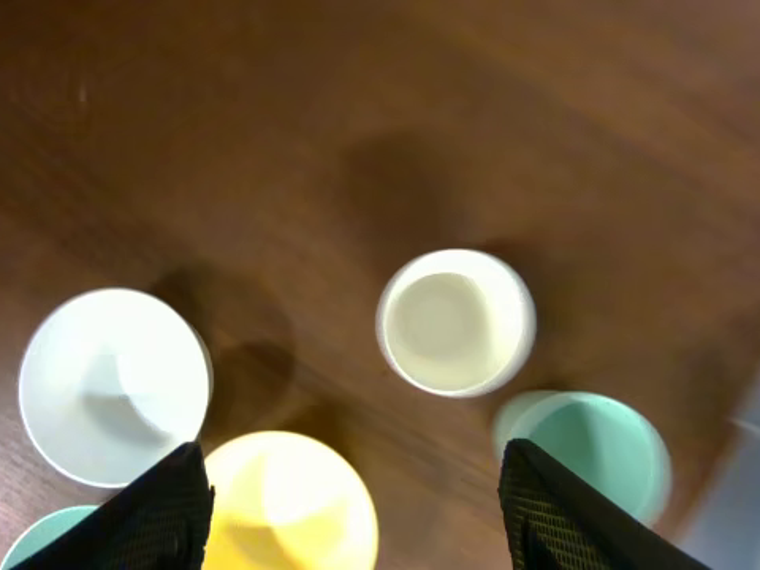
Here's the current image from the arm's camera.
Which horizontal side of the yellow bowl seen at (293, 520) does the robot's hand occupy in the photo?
right

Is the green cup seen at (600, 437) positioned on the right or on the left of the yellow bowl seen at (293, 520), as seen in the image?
right

